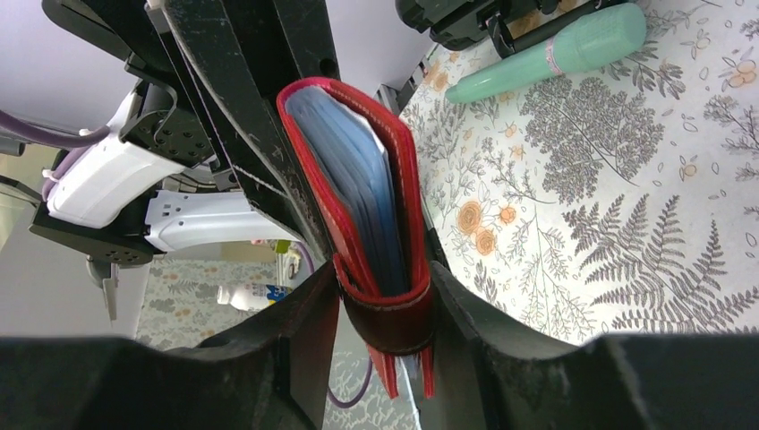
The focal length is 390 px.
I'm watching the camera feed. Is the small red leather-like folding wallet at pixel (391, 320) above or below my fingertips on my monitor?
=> below
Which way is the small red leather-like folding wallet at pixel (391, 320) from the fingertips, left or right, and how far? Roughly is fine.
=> 3 millimeters right
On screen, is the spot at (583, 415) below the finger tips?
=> yes
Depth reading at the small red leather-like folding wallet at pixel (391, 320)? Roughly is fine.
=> 106 millimeters
